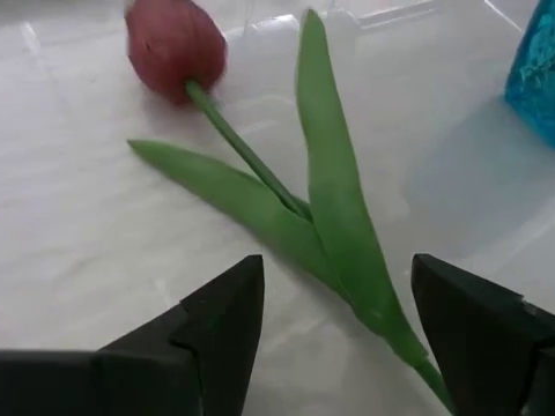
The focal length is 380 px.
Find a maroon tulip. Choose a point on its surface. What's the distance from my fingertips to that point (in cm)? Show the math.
Where the fingertips would meet: at (337, 277), depth ≈ 11.0 cm
Maroon tulip: at (174, 49), depth ≈ 12.8 cm
Forward = object depth - fingertip depth = 12.8 - 11.0 = 1.8 cm
Right of the fingertips ≈ -5.4 cm
Down from the fingertips ≈ -7.5 cm
Distance = √(forward² + right² + down²) = √(1.8² + (-5.4)² + (-7.5)²) = 9.4 cm
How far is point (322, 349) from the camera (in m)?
0.11
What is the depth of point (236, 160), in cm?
14.1
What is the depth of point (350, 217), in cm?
11.2
